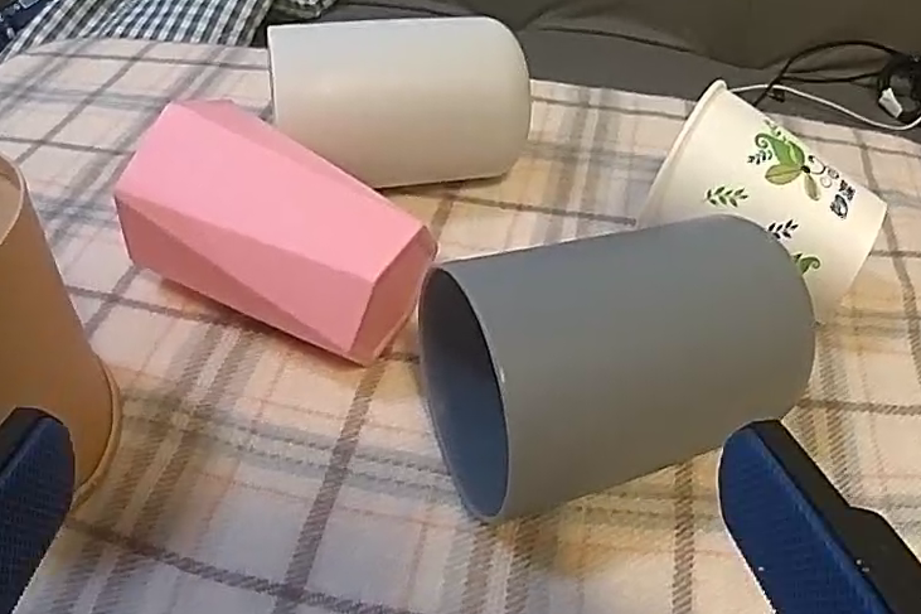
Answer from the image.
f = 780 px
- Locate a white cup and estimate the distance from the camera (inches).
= x=402, y=98, 11.7 inches
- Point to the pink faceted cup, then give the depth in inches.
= x=276, y=243, 9.2 inches
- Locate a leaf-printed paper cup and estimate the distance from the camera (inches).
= x=774, y=187, 9.8 inches
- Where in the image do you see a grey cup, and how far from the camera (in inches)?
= x=616, y=357, 7.0 inches
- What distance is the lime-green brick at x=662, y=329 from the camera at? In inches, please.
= not found
